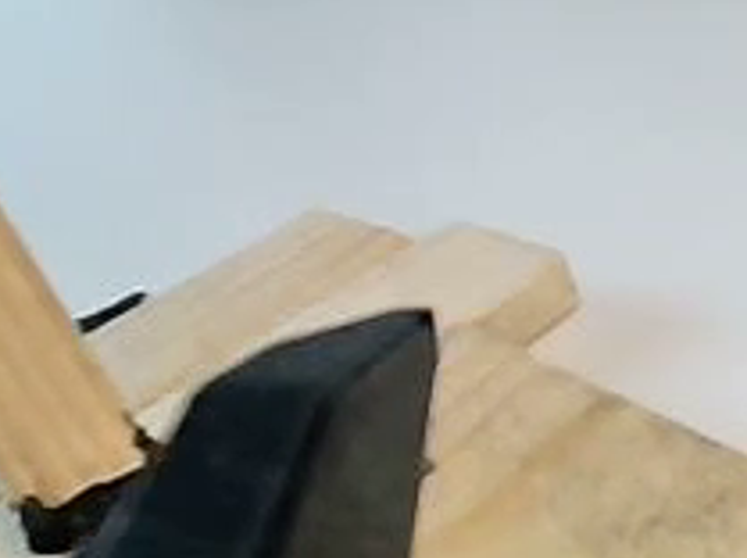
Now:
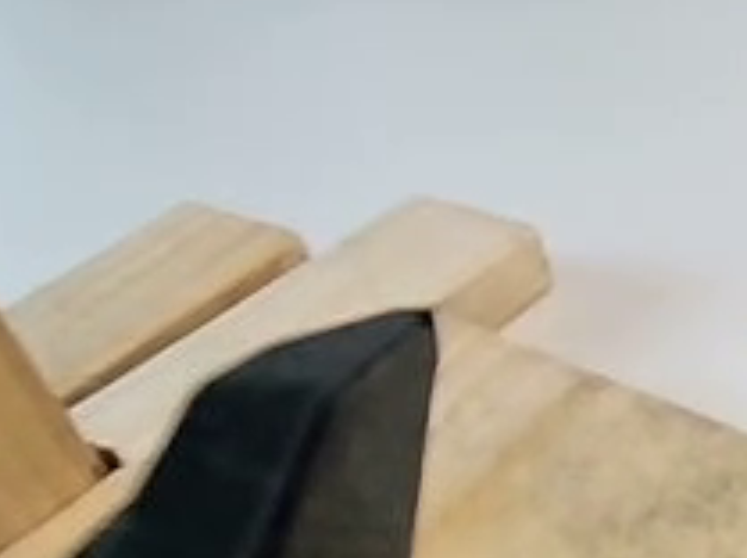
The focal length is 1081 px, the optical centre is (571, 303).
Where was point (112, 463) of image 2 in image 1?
hidden
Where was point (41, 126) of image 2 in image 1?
[194, 118]
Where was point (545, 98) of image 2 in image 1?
[659, 125]
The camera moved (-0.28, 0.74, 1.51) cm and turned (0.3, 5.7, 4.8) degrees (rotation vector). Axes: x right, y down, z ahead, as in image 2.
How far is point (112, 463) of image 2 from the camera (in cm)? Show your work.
Same point in image 1: hidden, so can't triangulate
Depth by eye: about 18.9 cm
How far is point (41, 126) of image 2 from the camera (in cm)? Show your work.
Same point in image 1: (194, 118)
Lens distortion: small
With the camera's turn undone = (194, 118) rotated by (-0.3, -5.7, -4.8) degrees = (54, 154)
Disparity in y = 154 - 126 = 28 px
Pixels from centre = 154 - 303 = -149 px
Depth = (focal length * move down - pixels from centre * move ahead) / disparity = (1081 * 0.74 - (-149) * 1.51) / 28 = (799.94 - (-224.99)) / 28 = 1024.93 / 28 = 36.6 cm
